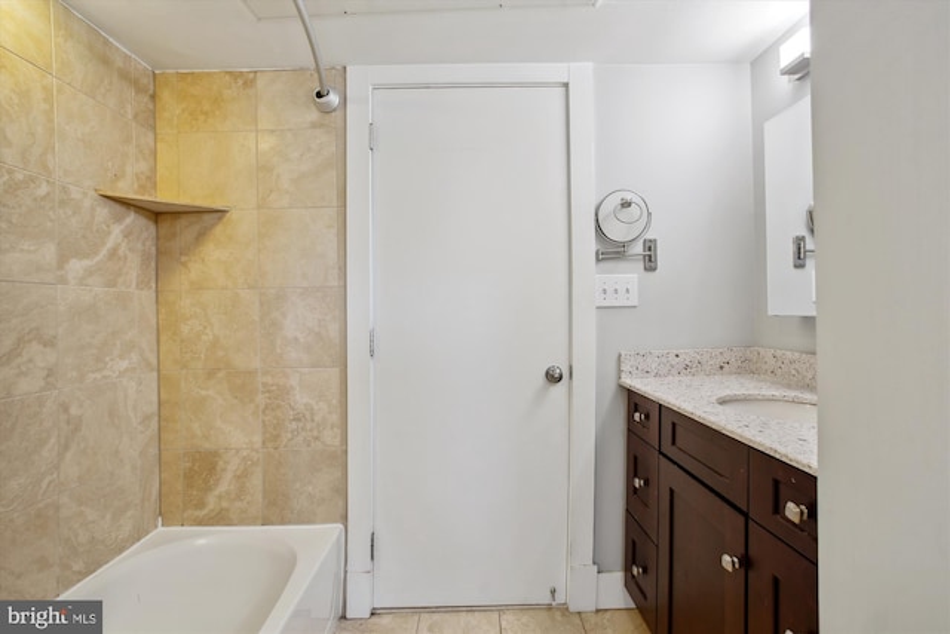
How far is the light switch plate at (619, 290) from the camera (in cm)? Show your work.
Endpoints: (595, 290), (638, 290)
Actual size ≈ 17.3 cm
Size in the image = 638 − 595 = 43 px
Focal length ≈ 400 px
Depth = focal length × actual size / size in the image = 400 × 17.3 / 43 = 160.9 cm
